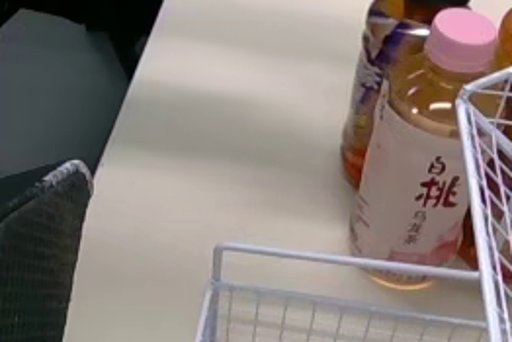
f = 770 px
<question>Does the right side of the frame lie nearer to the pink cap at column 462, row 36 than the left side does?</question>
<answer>yes</answer>
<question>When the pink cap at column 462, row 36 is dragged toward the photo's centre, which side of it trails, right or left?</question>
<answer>right</answer>
